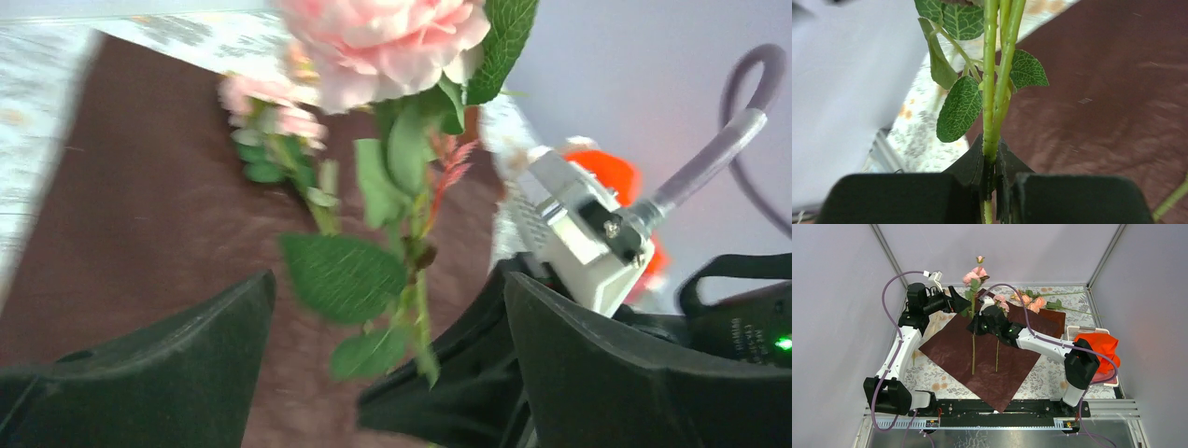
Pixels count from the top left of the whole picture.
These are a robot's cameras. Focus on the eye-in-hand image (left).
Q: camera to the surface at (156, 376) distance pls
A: That's 0.075 m.
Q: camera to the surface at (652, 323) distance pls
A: That's 0.213 m.
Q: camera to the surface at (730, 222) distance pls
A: That's 0.704 m.
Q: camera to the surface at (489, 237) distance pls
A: That's 0.641 m.
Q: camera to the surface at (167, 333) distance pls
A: That's 0.087 m.
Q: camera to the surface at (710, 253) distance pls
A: That's 0.741 m.
